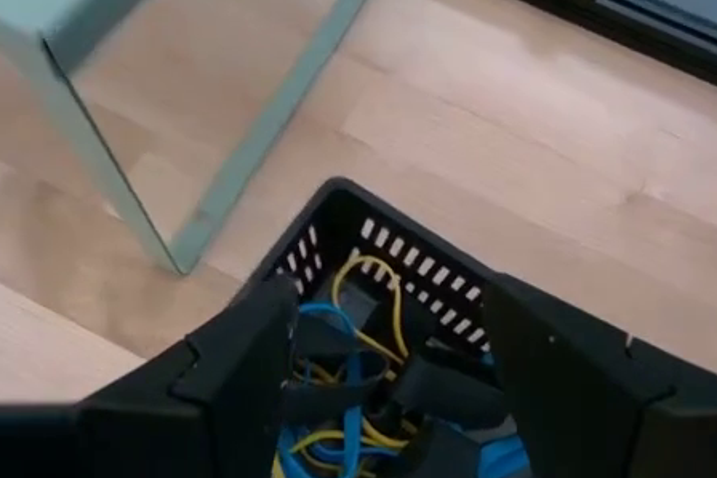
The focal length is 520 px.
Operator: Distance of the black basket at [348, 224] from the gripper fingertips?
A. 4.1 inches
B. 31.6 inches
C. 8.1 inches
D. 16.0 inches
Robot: A
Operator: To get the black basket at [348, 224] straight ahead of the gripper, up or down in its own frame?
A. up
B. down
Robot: B
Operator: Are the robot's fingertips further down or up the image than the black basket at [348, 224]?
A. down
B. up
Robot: A
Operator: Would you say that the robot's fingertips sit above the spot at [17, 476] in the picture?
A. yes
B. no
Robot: A
